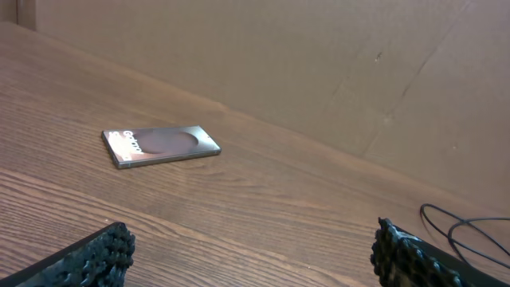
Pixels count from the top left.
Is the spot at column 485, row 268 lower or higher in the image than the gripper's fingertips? Lower.
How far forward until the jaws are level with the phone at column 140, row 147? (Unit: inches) Around 9.9 in.
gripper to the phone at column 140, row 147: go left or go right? Left.
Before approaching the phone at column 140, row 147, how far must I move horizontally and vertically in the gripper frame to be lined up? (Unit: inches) Left 6.3 in, then down 3.6 in.
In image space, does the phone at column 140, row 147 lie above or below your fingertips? Above.
